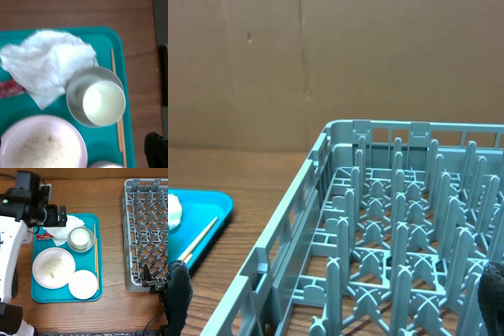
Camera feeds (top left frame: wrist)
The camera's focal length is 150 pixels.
Q: Is the gripper going to be short of the tray at [103, 39] even after moving 190 mm in the direction it points? Yes or no?
A: yes
Q: Is the gripper going to be short of the wrapper at [5, 89] even after moving 110 mm in the direction it points? Yes or no?
A: yes
Q: Is the gripper going to be short of the napkin at [45, 65] even after moving 95 mm in the direction it points? Yes or no?
A: yes
